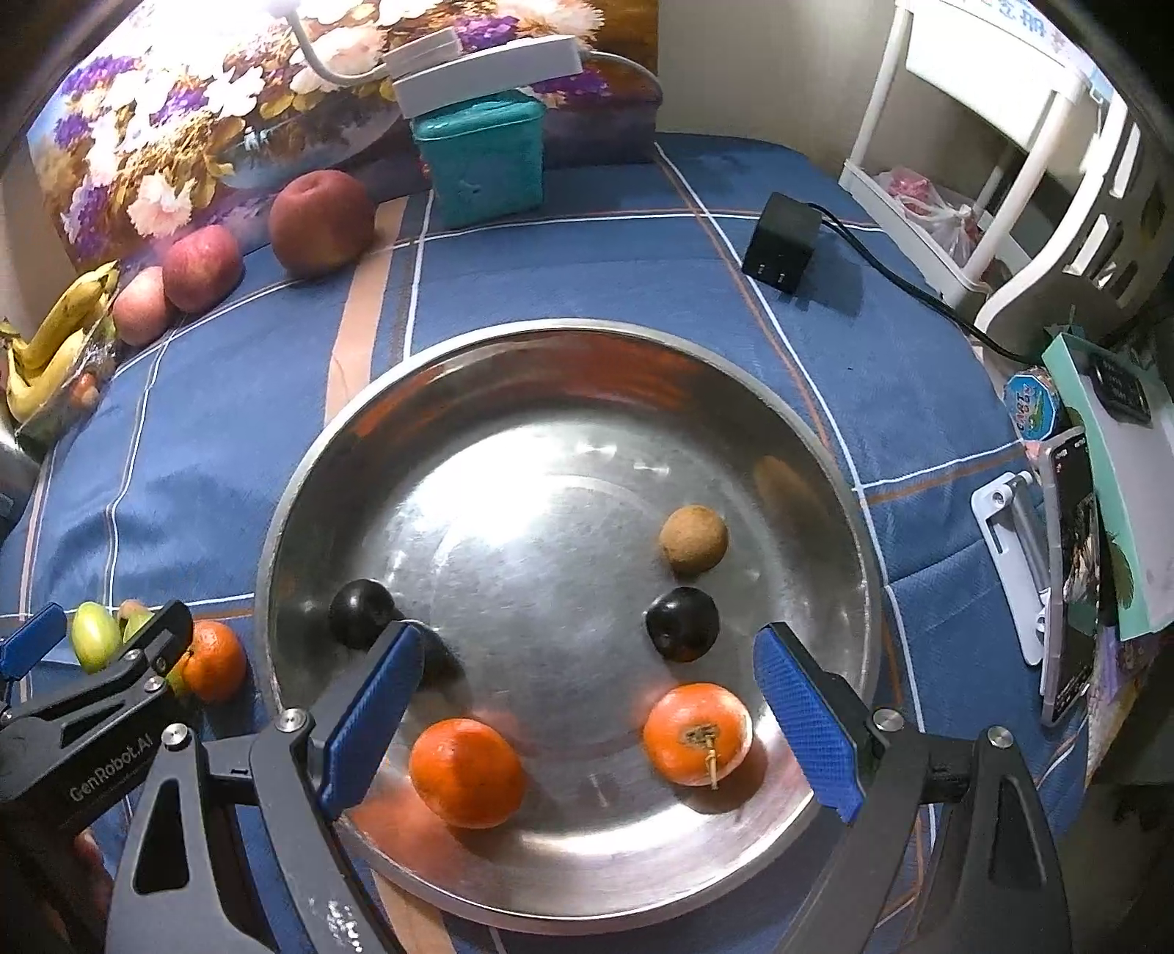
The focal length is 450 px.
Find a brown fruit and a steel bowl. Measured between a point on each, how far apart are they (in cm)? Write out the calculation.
Brown fruit: pixel (694, 539), depth ≈ 15.4 cm
Steel bowl: pixel (558, 345), depth ≈ 17.9 cm
Offset in the image plane ≈ 9.3 cm
Depth offset = 17.9 - 15.4 = 2.5 cm
Total distance = sqrt(offset in the image plane^2 + depth offset^2) = sqrt(9.3^2 + 2.5^2) = 9.6 cm
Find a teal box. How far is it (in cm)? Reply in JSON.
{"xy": [481, 158], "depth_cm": 20.9}
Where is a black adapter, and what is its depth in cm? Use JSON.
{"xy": [778, 246], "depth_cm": 20.8}
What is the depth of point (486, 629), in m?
0.164
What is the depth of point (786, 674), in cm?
9.2
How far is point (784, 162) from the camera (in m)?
0.314
